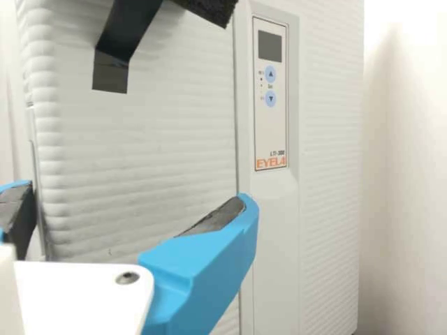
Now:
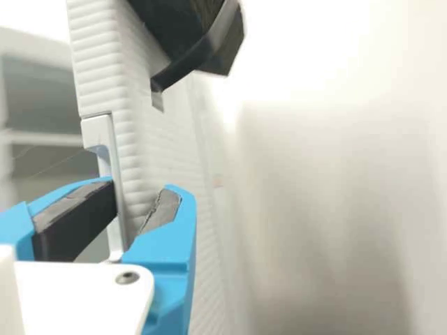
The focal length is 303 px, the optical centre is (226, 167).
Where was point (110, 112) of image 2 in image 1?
moved
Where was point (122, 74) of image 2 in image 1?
moved
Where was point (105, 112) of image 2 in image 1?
moved
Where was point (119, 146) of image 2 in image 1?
moved
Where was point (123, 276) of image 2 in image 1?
on the gripper
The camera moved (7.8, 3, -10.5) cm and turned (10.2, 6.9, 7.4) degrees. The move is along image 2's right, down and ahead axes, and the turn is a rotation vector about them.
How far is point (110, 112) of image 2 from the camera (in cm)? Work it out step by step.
Same point in image 1: it moved, so can't triangulate
Depth ~ 13.7 cm
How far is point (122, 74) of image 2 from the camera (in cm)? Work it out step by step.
Same point in image 1: it moved, so can't triangulate
Depth ~ 13.8 cm
